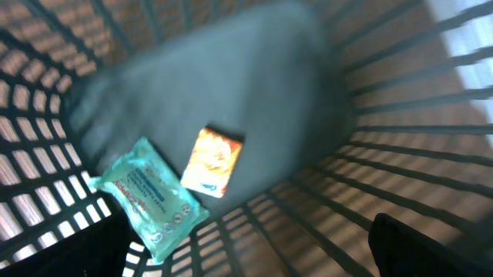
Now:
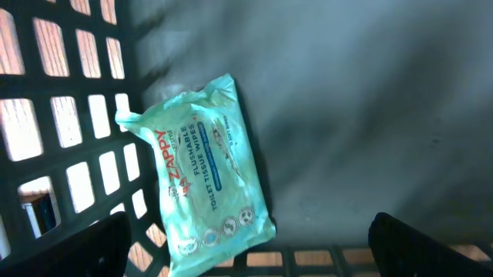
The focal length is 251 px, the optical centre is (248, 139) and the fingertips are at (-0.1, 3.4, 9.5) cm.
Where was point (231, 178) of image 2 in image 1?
[167, 192]
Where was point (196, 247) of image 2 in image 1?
[162, 236]
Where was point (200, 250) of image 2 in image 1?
[165, 237]
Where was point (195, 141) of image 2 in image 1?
[137, 179]
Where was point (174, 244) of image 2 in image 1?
[148, 239]
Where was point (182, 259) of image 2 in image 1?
[156, 246]
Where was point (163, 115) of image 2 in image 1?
[114, 173]
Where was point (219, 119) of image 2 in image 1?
[147, 162]
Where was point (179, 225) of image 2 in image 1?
[147, 227]
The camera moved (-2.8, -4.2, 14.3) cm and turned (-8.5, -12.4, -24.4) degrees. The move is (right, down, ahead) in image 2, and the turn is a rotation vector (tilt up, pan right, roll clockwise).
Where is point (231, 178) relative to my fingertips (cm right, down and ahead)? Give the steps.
In image 1: (167, 192)
Lens distortion: small
Without the rotation = (167, 192) rotated by (8.5, 12.4, 24.4) degrees = (217, 129)
Disparity in y = 129 - 178 = -49 px
Pixels from centre = 129 - 139 = -10 px
Depth = (focal length * move down - pixels from centre * move ahead) / disparity = (251 * (-4.2) - (-10) * 14.3) / (-49) = (-1054.2 - (-143)) / (-49) = -911.2 / (-49) = 18.6 cm
Right of the camera = (x - centre x) * depth / focal length = (231 - 248) * 18.6 / 251 = -1.3 cm
Down from the camera = (y - centre y) * depth / focal length = (178 - 139) * 18.6 / 251 = 2.9 cm
From the fingertips = (right, down, depth) - fingertips = (-1.3, 2.9, 18.6) - (-0.1, 3.4, 9.5) = (-1.2, -0.5, 9.1) cm
Between the fingers? no
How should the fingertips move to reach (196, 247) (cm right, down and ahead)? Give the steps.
In image 1: (162, 236)
Lens distortion: small
Without the rotation = (162, 236) rotated by (8.5, 12.4, 24.4) degrees = (198, 163)
Disparity in y = 163 - 247 = -84 px
Pixels from centre = 163 - 139 = 24 px
Depth = (focal length * move down - pixels from centre * move ahead) / disparity = (251 * (-4.2) - 24 * 14.3) / (-84) = (-1054.2 - 343.2) / (-84) = -1397.4 / (-84) = 16.6 cm
Right of the camera = (x - centre x) * depth / focal length = (196 - 248) * 16.6 / 251 = -3.4 cm
Down from the camera = (y - centre y) * depth / focal length = (247 - 139) * 16.6 / 251 = 7.1 cm
From the fingertips = (right, down, depth) - fingertips = (-3.4, 7.1, 16.6) - (-0.1, 3.4, 9.5) = (-3.3, 3.7, 7.1) cm
Between the fingers? no
